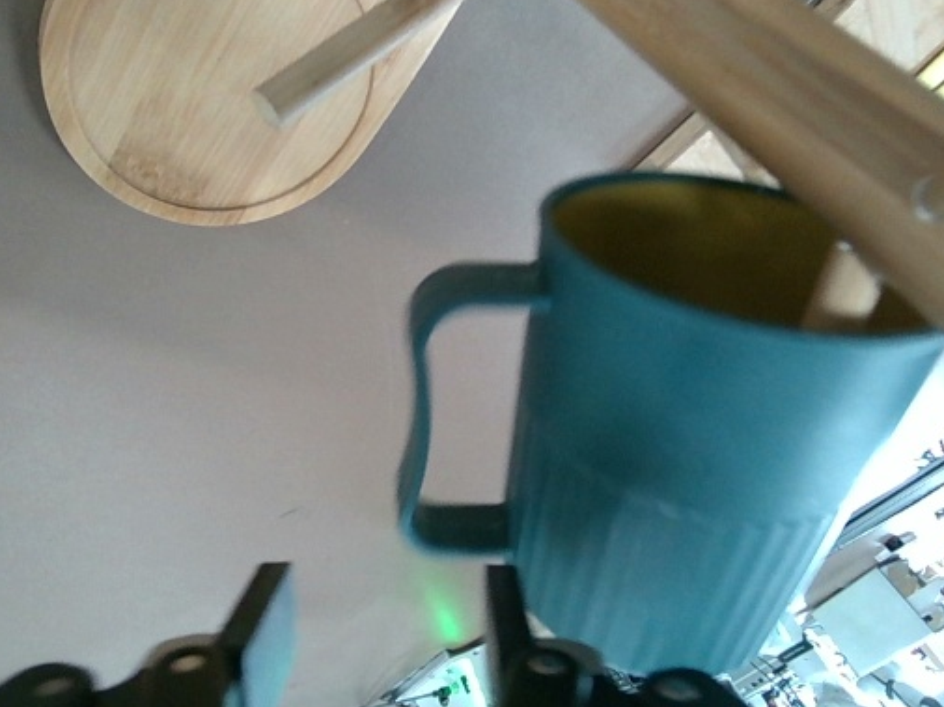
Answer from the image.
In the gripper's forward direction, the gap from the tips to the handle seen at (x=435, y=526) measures 0.6 inches.
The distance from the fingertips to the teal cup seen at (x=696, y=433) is 3.3 inches.
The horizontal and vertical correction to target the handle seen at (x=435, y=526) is 0.4 inches right and 0.7 inches up.
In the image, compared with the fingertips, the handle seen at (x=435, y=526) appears higher.
